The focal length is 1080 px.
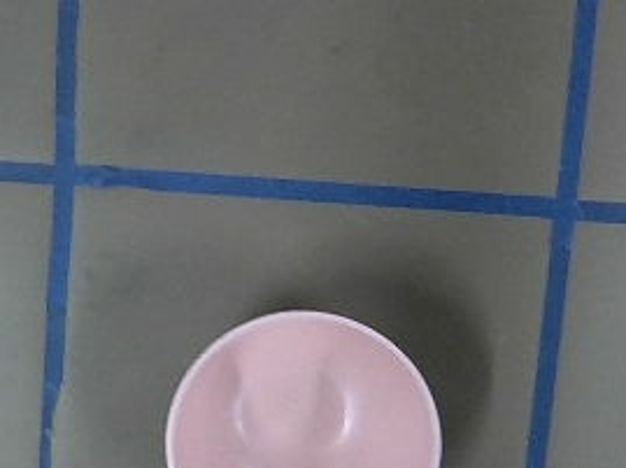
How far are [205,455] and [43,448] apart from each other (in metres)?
0.083

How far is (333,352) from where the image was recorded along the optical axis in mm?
514

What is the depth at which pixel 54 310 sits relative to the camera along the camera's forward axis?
508mm

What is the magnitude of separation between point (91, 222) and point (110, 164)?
0.029 meters

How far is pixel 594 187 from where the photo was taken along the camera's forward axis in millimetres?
522

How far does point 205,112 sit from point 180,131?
0.015 meters

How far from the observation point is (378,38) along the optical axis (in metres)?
0.503

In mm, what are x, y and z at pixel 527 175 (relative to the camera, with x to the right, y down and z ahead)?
(99, -27, 519)

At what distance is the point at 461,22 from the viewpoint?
0.505m

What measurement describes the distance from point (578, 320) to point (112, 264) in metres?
0.223

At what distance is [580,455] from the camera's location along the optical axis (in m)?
0.542

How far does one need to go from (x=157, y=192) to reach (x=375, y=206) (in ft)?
0.338

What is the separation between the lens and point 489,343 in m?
0.530

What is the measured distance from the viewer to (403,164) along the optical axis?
0.513m

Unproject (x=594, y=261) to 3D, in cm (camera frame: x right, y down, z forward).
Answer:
(13.1, 1.3, 52.7)

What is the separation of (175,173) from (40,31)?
0.090m

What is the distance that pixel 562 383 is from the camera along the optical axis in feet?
1.758

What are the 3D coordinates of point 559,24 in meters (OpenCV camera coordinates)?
(0.111, -0.095, 0.509)
